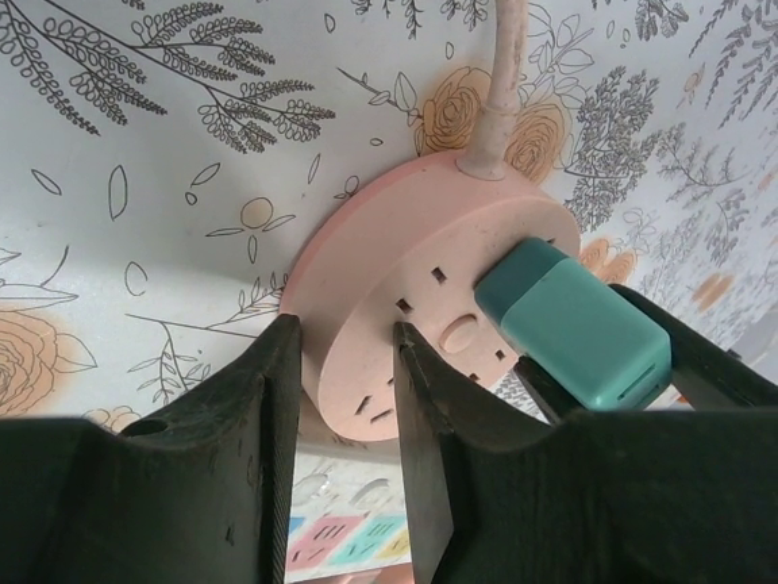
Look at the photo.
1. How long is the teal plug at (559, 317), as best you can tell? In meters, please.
0.053 meters
